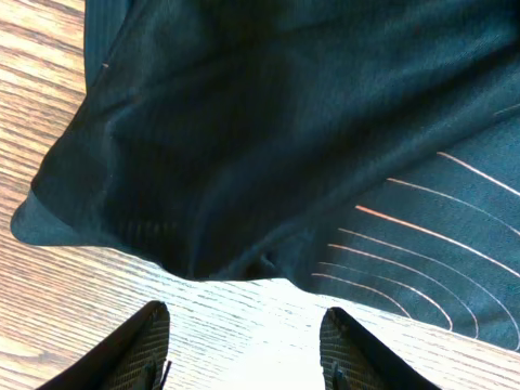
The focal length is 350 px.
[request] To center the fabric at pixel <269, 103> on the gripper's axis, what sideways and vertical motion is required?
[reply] The gripper should go 7 millimetres to the right and 53 millimetres up.
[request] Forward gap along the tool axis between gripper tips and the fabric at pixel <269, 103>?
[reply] Still 27 millimetres.
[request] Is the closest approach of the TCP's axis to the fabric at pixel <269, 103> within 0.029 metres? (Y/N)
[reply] N
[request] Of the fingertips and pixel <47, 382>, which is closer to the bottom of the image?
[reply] Pixel <47, 382> is closer to the bottom edge than the fingertips.
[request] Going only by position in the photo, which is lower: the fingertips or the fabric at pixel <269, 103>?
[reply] In the photo, the fingertips appear lower than the fabric at pixel <269, 103>.
